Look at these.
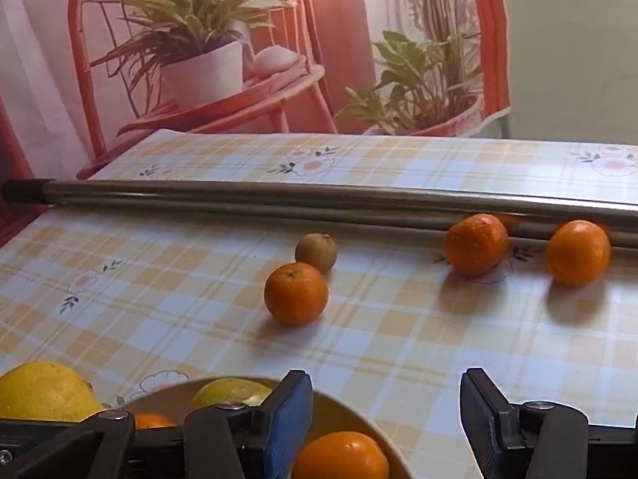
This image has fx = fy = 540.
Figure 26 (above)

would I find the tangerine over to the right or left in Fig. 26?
Right.
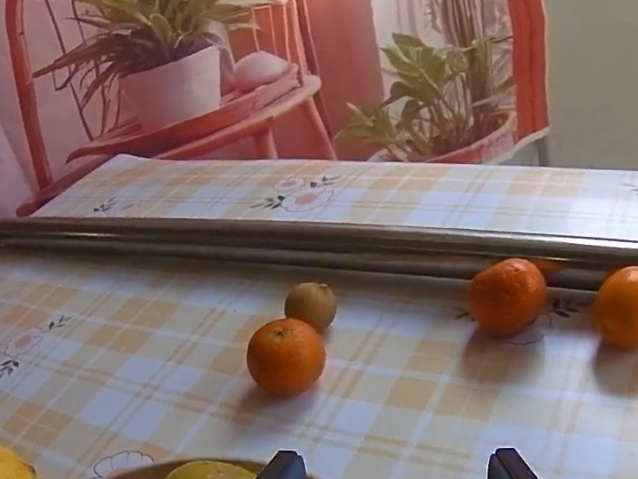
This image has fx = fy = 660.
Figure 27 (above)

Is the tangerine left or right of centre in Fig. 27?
Right.
